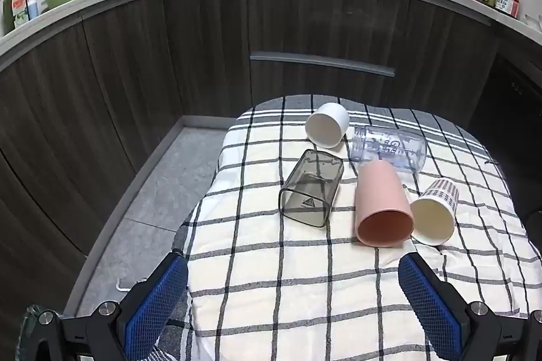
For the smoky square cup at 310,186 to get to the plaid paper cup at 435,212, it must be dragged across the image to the right.
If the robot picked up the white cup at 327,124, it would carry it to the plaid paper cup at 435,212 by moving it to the right in the frame.
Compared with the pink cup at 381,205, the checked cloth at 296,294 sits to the left in the photo.
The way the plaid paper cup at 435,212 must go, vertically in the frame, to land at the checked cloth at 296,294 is down.
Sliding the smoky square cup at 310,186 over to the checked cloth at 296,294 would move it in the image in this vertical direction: down.
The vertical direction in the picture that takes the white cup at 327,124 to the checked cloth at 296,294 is down.
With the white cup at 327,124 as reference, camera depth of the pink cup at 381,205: closer.
